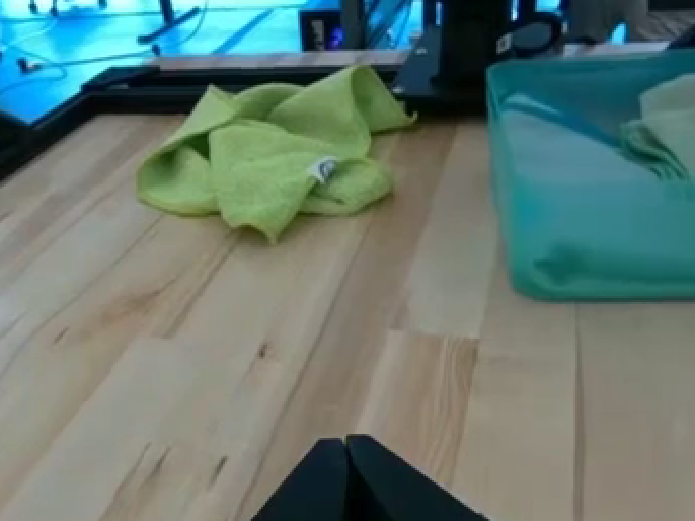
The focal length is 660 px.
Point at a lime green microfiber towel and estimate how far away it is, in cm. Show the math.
Pixel: (262, 161)
Endpoints: (136, 181), (369, 146)
Size in the image = sqrt((369 - 136)^2 + (181 - 146)^2) = 236 px
Actual size: about 17.7 cm
Distance = focal length * actual size / size in the image = 660 * 17.7 / 236 = 49.5 cm
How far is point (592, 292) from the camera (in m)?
0.33
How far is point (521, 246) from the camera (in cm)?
31.9
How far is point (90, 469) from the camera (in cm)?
28.2
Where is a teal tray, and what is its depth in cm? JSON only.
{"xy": [619, 234], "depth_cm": 30.1}
